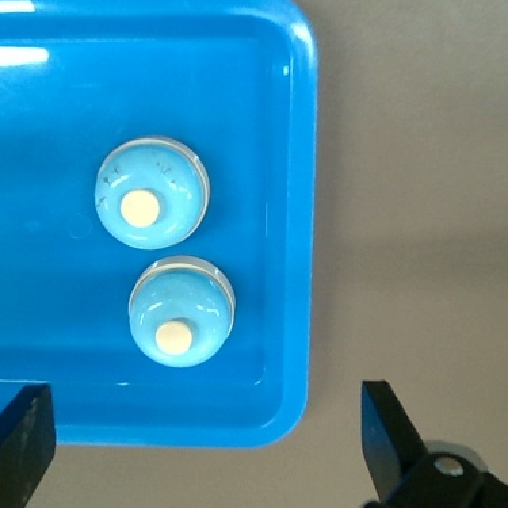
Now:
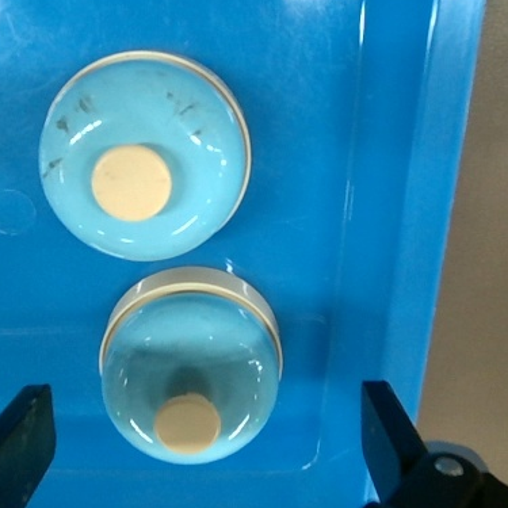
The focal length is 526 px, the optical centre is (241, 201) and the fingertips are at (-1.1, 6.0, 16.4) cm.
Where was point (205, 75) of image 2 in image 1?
[179, 149]
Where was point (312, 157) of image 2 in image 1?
[245, 190]
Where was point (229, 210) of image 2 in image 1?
[196, 220]
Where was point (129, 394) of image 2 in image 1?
[143, 323]
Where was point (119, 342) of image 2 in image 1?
[139, 296]
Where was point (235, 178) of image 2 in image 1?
[196, 203]
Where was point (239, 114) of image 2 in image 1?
[199, 168]
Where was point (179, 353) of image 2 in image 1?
[171, 300]
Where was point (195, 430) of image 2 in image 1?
[179, 339]
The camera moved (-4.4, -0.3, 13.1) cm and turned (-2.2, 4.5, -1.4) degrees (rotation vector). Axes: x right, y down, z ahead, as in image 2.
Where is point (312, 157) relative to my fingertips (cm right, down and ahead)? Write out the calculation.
In image 1: (245, 190)
Lens distortion: small
Without the rotation = (245, 190) rotated by (2.2, -4.5, 1.4) degrees = (204, 169)
Parallax in x = 204 − 312 = -108 px
Pixels from centre = 204 − 241 = -37 px
Depth = (focal length × move right − pixels from centre × move ahead) ÷ parallax = (526 × (-4.4) − (-37) × 13.1) ÷ (-108) = (-2314.4 − (-484.7)) ÷ (-108) = -1829.7 ÷ (-108) = 16.9 cm
Right of the camera = (x − centre x) × depth ÷ focal length = (312 − 241) × 16.9 ÷ 526 = 2.3 cm
Down from the camera = (y − centre y) × depth ÷ focal length = (157 − 201) × 16.9 ÷ 526 = -1.4 cm
Offset = (right, down, depth) − fingertips = (2.3, -1.4, 16.9) − (-1.1, 6.0, 16.4) = (3.4, -7.4, 0.5) cm
Is that point where the fingertips would close? no
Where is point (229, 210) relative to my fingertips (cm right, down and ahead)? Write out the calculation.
In image 1: (196, 220)
Lens distortion: small
Without the rotation = (196, 220) rotated by (2.2, -4.5, 1.4) degrees = (154, 198)
Parallax in x = 154 − 229 = -75 px
Pixels from centre = 154 − 241 = -87 px
Depth = (focal length × move right − pixels from centre × move ahead) ÷ parallax = (526 × (-4.4) − (-87) × 13.1) ÷ (-75) = (-2314.4 − (-1139.7)) ÷ (-75) = -1174.7 ÷ (-75) = 15.7 cm
Right of the camera = (x − centre x) × depth ÷ focal length = (229 − 241) × 15.7 ÷ 526 = -0.4 cm
Down from the camera = (y − centre y) × depth ÷ focal length = (210 − 201) × 15.7 ÷ 526 = 0.3 cm
Offset = (right, down, depth) − fingertips = (-0.4, 0.3, 15.7) − (-1.1, 6.0, 16.4) = (0.7, -5.7, -0.7) cm
Is that point where the fingertips would close? no
